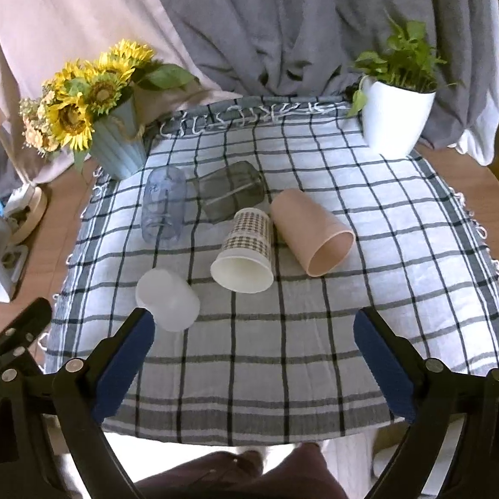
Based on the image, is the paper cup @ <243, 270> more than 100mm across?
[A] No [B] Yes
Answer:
A
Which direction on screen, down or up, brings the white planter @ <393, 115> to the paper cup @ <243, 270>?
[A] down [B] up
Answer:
A
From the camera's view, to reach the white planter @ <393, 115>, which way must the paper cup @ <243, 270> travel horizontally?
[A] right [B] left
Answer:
A
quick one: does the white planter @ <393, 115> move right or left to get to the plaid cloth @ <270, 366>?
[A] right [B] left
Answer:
B
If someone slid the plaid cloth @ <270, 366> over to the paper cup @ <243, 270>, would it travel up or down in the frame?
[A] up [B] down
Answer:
A
